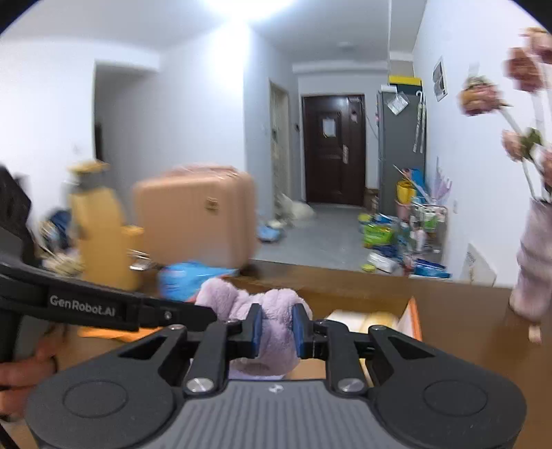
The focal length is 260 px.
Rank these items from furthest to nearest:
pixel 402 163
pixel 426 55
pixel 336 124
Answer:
pixel 336 124 > pixel 402 163 > pixel 426 55

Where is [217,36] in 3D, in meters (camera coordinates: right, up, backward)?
(-0.719, 2.571, -2.239)

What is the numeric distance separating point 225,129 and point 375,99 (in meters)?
2.85

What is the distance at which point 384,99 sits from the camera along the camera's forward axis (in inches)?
92.11

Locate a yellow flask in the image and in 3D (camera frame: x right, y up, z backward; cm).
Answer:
(100,225), at (-37.3, 5.2, -45.0)

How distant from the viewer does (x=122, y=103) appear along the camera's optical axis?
3007 millimetres

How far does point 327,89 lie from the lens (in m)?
3.94

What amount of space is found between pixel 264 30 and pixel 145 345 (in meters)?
3.66

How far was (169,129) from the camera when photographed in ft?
9.42

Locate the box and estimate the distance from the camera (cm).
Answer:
[412,321], 30.7 cm

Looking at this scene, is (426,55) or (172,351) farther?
(426,55)

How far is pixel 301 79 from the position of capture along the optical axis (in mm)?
4006

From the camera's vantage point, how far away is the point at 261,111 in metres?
2.91

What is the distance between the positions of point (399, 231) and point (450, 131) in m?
1.18

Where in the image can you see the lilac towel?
(238, 301)

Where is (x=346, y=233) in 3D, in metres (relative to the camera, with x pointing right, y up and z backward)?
(0.889, 0.201, -3.212)

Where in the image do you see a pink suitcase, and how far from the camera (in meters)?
(197, 214), 0.547 meters

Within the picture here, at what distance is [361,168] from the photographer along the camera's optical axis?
427.2cm

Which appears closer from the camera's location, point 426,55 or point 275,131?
point 426,55

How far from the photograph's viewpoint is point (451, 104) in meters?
1.34

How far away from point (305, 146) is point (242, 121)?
2.20 meters
